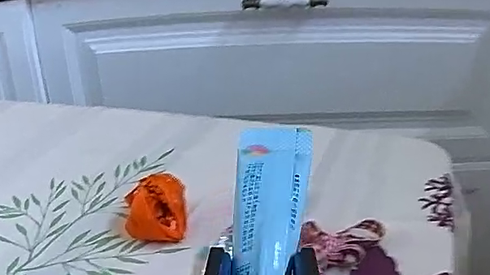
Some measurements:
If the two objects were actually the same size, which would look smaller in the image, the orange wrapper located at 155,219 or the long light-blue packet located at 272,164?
the orange wrapper
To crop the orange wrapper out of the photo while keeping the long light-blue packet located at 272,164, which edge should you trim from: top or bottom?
bottom
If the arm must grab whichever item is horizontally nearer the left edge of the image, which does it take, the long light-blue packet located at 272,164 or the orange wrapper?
the orange wrapper
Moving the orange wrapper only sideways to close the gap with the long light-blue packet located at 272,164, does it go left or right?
right
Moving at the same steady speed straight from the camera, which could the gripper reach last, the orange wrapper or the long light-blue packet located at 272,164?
the orange wrapper
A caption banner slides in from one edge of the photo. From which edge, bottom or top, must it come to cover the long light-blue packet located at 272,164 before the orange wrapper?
top
